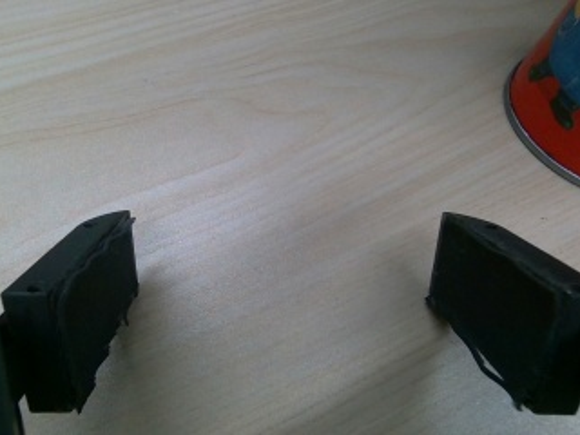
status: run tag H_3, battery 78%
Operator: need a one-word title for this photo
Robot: Gripper
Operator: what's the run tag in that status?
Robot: The run tag is H_3.
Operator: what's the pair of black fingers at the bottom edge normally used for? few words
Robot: Gripping and picking up objects
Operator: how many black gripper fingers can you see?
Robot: There are two black gripper fingers.
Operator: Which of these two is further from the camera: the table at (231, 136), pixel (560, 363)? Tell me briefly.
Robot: The table at (231, 136) lies farther out.
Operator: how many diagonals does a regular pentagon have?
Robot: A regular pentagon has five diagonals.
